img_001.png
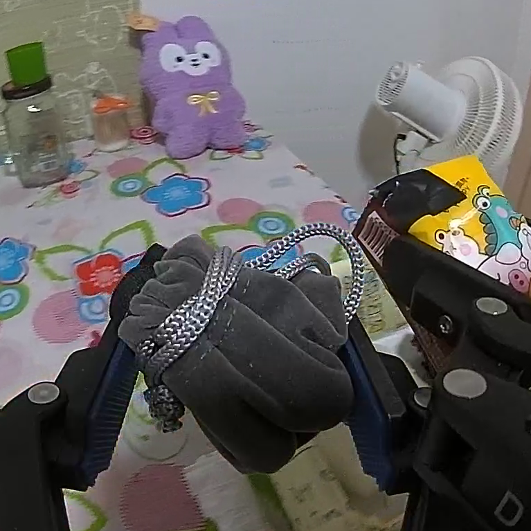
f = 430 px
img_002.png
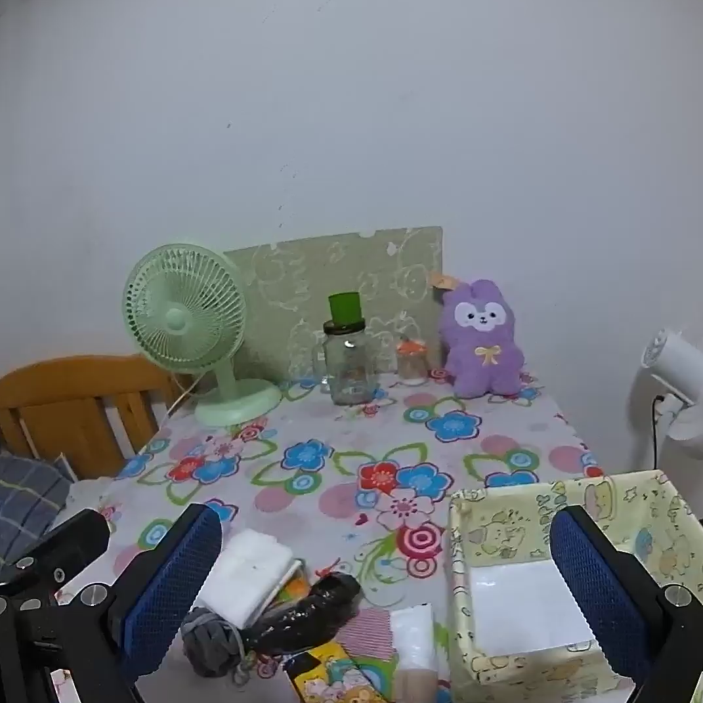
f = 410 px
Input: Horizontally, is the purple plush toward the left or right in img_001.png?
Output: left
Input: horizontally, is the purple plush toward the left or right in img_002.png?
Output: right
